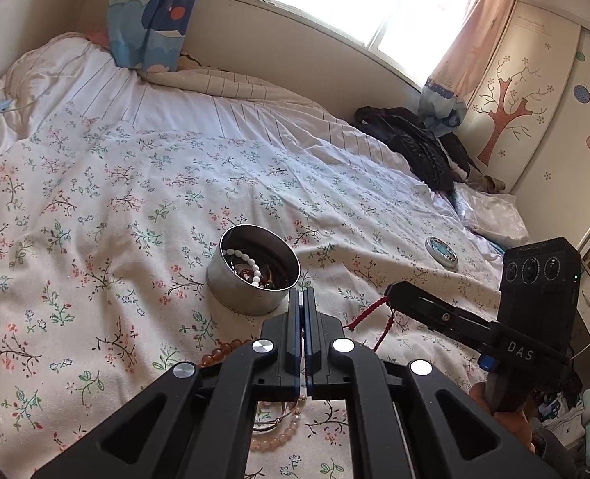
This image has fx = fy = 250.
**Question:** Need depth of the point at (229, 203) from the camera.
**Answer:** Close to 37.3 centimetres.

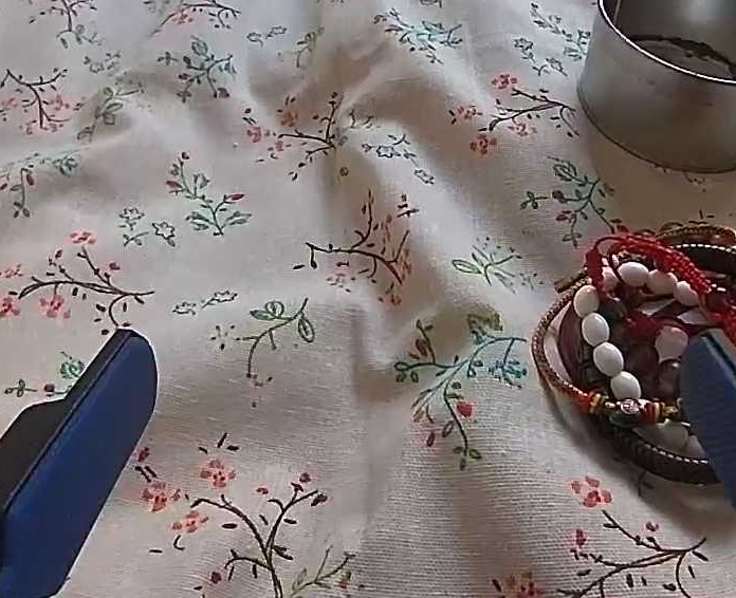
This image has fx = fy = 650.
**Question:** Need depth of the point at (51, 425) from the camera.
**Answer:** Close to 8.8 centimetres.

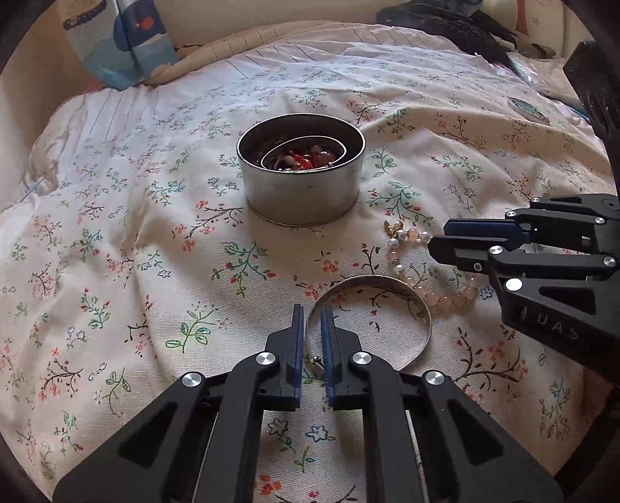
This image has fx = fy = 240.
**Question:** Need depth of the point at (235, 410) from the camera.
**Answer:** Close to 5.3 centimetres.

